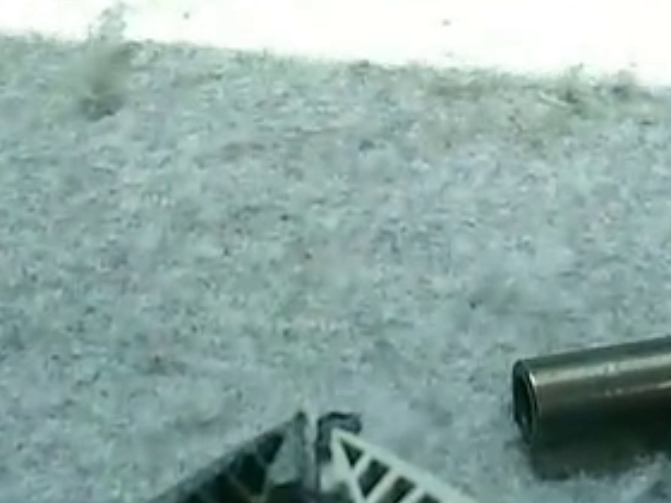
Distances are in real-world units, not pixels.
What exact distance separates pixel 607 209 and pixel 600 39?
0.199ft

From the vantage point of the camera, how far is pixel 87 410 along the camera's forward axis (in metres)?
0.222

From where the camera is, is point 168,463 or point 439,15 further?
point 439,15

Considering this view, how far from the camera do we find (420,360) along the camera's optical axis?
23.0 cm

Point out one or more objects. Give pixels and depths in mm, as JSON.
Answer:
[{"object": "sleeves", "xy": [605, 389], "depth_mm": 209}]

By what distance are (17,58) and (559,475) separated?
0.175 metres

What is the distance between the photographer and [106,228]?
9.87 inches

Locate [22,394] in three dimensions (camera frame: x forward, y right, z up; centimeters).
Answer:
(22.5, -6.5, -2.9)

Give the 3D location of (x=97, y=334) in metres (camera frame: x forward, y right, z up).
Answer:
(0.234, -0.051, -0.018)

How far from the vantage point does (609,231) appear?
0.252m

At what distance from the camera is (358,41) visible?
29.1 centimetres

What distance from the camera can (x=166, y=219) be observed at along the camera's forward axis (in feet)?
0.828

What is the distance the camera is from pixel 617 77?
11.17 inches

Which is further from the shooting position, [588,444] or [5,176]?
[5,176]

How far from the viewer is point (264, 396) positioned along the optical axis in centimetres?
22.4

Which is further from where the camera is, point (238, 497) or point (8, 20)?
point (8, 20)

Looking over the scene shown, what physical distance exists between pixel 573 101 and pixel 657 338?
3.23 inches

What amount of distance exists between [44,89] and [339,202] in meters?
0.083
